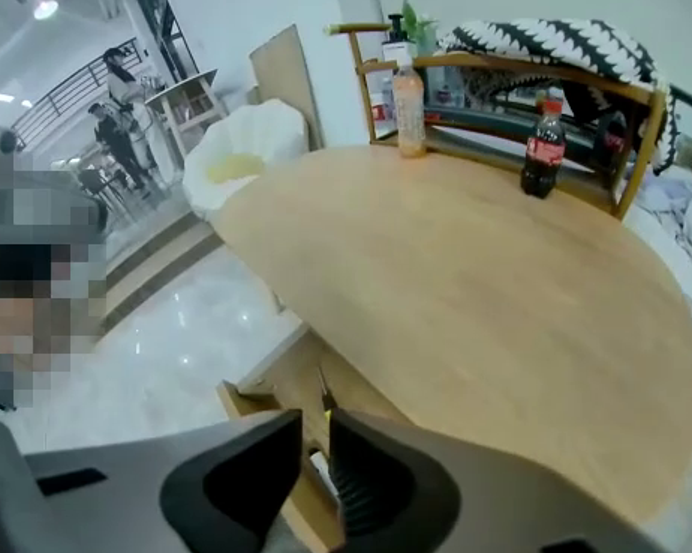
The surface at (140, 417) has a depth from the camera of 62.5 centimetres.
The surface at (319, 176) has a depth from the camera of 54.9 centimetres.
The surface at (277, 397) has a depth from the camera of 30.2 centimetres.
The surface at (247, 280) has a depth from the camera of 105.5 centimetres.
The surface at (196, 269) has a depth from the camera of 122.3 centimetres.
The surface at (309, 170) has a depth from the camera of 59.7 centimetres.
